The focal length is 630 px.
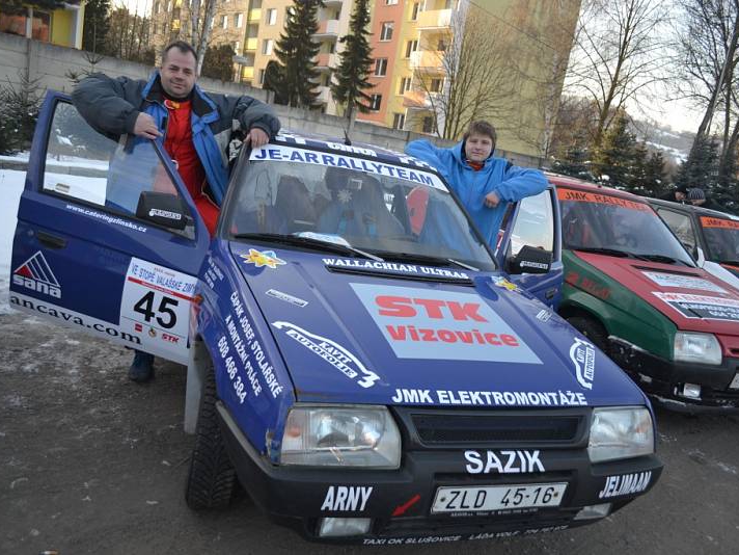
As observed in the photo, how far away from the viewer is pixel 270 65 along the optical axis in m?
42.2

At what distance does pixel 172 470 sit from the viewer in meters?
3.05

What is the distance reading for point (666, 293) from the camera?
4717mm

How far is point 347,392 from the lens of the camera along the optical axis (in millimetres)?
2059

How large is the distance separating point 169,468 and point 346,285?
1.32 m

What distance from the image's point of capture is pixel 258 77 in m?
50.6

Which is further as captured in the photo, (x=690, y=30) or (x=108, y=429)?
(x=690, y=30)

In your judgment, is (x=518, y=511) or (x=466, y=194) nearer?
(x=518, y=511)

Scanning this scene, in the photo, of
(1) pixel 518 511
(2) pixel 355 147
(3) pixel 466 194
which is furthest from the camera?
(3) pixel 466 194

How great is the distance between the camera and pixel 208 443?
247cm

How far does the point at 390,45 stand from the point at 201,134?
39.9m

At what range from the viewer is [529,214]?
17.3ft

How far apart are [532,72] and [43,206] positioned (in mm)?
34404

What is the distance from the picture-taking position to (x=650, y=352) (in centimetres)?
447

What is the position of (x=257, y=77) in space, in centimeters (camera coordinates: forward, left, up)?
(5063, 908, 1624)

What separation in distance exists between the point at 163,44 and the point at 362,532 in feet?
131

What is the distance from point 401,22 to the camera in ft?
131

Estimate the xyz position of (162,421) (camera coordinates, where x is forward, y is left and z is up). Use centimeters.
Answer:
(354, 118, -82)

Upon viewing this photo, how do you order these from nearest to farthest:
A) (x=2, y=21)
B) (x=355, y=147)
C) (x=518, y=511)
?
1. (x=518, y=511)
2. (x=355, y=147)
3. (x=2, y=21)

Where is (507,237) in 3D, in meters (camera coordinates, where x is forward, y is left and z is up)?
(4.84, -1.06, 0.31)

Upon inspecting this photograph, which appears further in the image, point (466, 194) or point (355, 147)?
point (466, 194)

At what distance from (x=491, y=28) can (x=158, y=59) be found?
1618 cm

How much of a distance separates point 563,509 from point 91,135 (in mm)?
3119
